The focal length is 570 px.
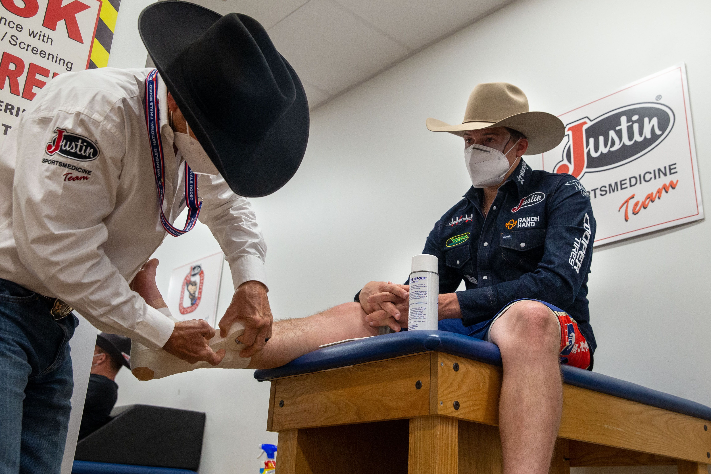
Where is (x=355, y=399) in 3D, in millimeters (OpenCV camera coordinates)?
(1, 368, 1291)

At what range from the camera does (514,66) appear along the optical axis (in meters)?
2.68

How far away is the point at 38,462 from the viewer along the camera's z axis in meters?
1.10

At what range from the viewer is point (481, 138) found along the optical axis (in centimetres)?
195

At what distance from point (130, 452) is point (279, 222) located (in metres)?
1.68

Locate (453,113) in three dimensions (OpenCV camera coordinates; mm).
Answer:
(500, -629, 2891)

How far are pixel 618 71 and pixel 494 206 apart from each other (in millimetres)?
896

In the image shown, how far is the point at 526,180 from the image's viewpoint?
1.89 metres

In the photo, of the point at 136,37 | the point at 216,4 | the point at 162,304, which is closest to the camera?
the point at 162,304

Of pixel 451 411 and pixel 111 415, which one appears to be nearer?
pixel 451 411

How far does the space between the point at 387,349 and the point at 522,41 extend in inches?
79.7

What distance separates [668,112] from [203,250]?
3291 mm

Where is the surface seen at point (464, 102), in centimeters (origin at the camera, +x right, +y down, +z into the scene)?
(54, -68, 285)

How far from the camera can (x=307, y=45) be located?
3.27m

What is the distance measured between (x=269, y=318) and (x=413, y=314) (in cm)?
34

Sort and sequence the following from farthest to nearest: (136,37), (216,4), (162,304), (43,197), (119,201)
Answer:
(216,4), (136,37), (162,304), (119,201), (43,197)

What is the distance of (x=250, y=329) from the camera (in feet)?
4.28

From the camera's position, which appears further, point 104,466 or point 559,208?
point 104,466

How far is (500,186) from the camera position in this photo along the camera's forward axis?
1.92 metres

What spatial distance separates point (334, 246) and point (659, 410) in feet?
6.92

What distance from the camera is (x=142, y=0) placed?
6.97 ft

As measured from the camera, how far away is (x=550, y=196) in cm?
176

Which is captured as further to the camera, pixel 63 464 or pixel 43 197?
pixel 63 464
